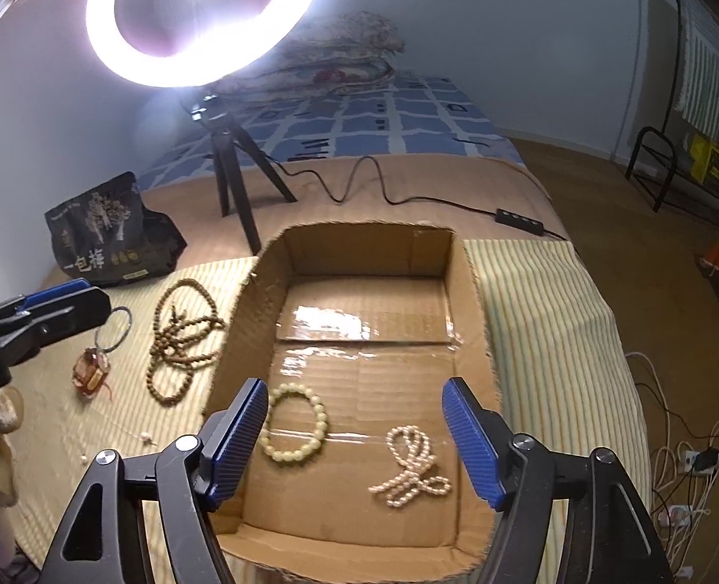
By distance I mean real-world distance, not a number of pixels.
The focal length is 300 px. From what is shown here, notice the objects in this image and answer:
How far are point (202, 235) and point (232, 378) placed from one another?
0.946 ft

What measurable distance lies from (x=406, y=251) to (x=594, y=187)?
1.40 meters

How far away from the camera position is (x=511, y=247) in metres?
0.32

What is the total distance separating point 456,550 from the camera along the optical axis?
13.5cm

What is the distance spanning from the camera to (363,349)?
0.829ft

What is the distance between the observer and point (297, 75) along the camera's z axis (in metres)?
0.86

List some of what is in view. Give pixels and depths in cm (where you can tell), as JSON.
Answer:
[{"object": "coiled pearl necklace", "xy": [411, 467]}, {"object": "thin ring bangle", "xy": [115, 327]}, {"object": "long brown bead necklace", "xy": [181, 339]}, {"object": "small amber-red trinket", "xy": [90, 371]}, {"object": "dark printed bag", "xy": [110, 235], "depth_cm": 30.0}, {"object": "black tripod", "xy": [236, 171], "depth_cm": 31.9}]

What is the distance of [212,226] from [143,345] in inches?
8.30

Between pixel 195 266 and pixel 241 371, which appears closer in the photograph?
pixel 241 371

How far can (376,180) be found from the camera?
1.464 feet

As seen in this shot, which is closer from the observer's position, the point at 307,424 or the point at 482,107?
the point at 307,424

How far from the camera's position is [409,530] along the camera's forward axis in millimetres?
156

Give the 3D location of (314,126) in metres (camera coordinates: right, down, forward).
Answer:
(-0.114, -0.425, 0.692)

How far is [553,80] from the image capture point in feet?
3.48

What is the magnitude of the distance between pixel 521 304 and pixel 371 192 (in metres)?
0.26

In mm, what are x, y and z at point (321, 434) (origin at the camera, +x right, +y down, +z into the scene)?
(-28, 104, 204)

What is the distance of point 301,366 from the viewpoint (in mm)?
247

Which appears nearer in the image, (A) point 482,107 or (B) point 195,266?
(B) point 195,266
